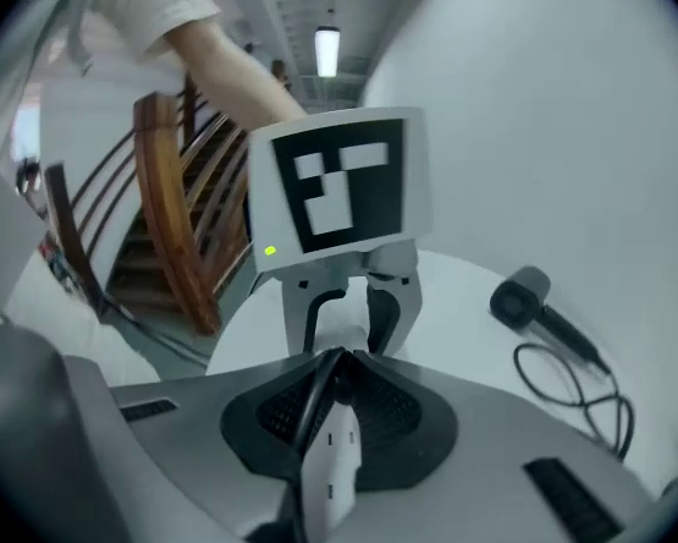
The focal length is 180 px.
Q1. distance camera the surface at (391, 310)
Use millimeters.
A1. 149mm

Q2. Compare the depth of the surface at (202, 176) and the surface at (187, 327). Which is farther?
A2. the surface at (187, 327)

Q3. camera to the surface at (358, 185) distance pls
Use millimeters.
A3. 71mm

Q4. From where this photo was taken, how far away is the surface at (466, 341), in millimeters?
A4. 189mm

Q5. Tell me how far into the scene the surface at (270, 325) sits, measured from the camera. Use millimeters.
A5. 221mm

